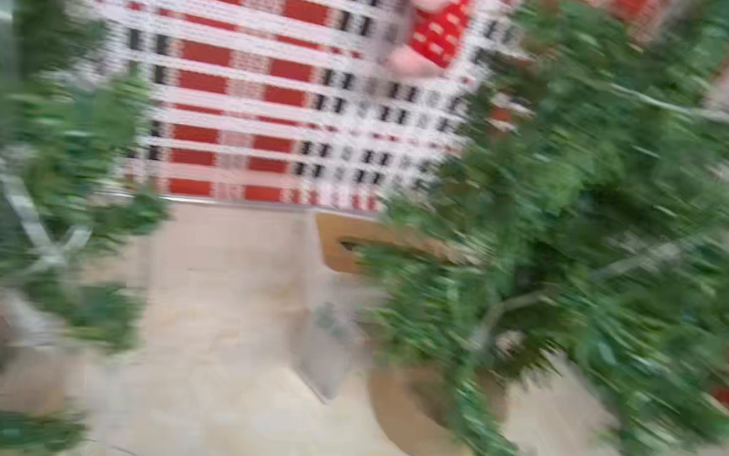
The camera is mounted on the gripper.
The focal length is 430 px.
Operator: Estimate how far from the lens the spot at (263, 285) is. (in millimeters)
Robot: Roughly 483 millimeters.
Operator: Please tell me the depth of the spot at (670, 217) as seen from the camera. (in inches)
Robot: Its depth is about 10.8 inches.
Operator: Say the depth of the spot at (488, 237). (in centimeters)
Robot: 28.5 centimeters.
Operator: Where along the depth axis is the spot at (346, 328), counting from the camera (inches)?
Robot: It's about 14.3 inches away.
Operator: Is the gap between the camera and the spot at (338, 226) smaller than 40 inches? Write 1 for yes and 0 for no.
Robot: 1
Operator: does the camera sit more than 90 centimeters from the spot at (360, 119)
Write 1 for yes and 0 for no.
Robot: 0
